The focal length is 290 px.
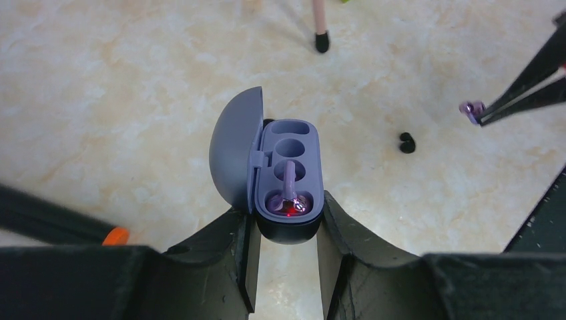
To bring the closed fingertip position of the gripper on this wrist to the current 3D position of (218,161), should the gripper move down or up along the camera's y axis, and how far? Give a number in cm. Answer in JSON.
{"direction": "up", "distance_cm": 1.9}

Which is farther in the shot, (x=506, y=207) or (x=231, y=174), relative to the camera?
(x=506, y=207)

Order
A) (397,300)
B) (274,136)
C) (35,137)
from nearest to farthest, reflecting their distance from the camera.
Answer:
(397,300), (274,136), (35,137)

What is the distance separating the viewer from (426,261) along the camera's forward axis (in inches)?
1.29

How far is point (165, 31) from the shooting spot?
357 millimetres

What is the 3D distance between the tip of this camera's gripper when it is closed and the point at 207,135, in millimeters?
205

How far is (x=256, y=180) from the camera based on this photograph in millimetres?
114

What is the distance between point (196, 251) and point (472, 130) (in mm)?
422

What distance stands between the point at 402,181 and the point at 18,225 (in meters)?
0.39

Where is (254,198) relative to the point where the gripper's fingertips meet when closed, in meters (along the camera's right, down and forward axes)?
(-0.012, -0.005, -0.040)

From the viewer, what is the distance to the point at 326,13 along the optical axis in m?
0.41

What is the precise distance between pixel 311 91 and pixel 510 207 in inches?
11.50

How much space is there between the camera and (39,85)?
1.024 feet

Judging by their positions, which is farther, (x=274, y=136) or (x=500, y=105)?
(x=500, y=105)

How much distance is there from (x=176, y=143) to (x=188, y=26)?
0.16m

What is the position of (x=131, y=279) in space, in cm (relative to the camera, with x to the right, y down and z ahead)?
(-1.7, 1.3, 3.2)

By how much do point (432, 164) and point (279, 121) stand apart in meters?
0.29

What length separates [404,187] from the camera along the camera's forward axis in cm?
34.6

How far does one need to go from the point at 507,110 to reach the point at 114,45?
418 millimetres

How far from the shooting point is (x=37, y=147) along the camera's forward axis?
0.29 metres

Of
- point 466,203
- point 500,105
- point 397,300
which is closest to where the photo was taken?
point 397,300

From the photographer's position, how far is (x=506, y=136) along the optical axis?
0.39 m

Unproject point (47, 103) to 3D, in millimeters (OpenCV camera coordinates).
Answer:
(-260, -61, 308)

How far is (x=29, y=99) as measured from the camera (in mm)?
306

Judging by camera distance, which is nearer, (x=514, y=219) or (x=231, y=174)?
(x=231, y=174)

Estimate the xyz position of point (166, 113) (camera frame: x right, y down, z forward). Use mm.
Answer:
(-137, -53, 326)

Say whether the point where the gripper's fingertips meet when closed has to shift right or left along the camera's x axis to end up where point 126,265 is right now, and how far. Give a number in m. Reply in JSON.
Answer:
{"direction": "left", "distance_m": 0.018}
